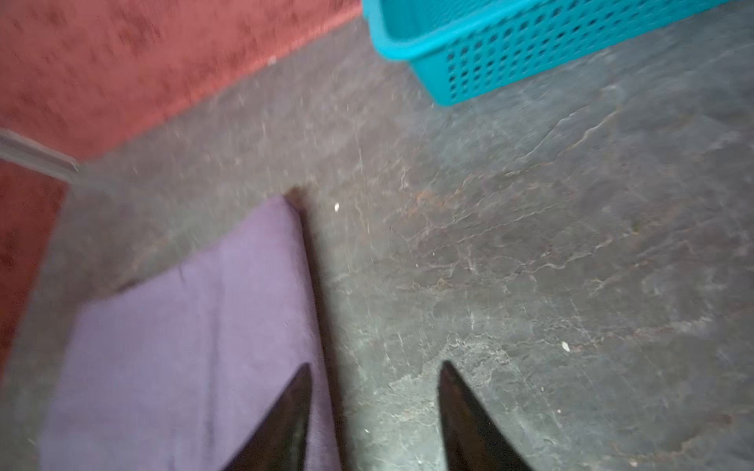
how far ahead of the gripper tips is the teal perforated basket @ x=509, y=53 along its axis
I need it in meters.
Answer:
about 0.195 meters
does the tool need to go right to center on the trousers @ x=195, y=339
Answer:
no
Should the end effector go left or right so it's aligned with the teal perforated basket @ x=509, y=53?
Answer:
right
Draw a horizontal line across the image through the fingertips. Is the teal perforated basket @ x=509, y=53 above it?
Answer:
yes
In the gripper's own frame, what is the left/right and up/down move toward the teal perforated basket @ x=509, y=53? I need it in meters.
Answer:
0.111 meters to the right; 0.113 meters up
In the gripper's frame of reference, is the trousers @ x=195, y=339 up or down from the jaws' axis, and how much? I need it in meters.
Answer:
0.154 meters down
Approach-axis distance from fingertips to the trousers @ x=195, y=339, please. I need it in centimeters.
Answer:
about 15.8 centimeters
